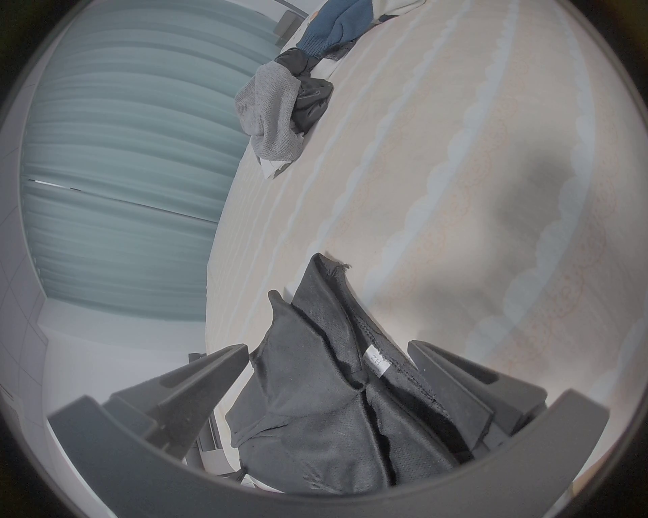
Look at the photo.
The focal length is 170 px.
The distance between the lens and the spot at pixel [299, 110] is 22.6 centimetres.
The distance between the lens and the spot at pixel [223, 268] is 61.4 centimetres.
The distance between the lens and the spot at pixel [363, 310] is 12.7 centimetres.
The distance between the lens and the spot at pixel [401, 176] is 11.8 centimetres.
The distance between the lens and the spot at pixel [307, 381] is 13.8 centimetres.
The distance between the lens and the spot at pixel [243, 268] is 38.8 centimetres.
